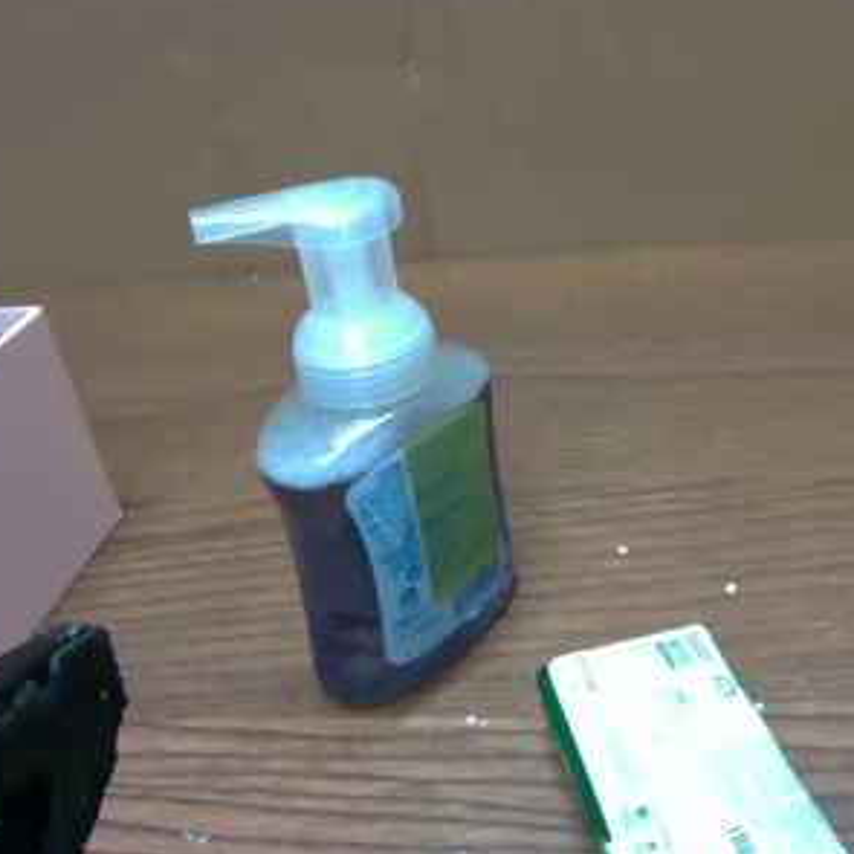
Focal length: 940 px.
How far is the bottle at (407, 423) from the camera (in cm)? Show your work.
Real size ≈ 7.3 cm
Opposite edges: (258, 465), (489, 401)
Apparent size = √((489 - 258)² + (465 - 401)²) = 240 px
Depth = focal length · real size / apparent size = 940 · 7.3 / 240 = 28.6 cm
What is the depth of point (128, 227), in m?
0.631
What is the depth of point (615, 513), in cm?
38.6
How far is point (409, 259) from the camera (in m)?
0.634
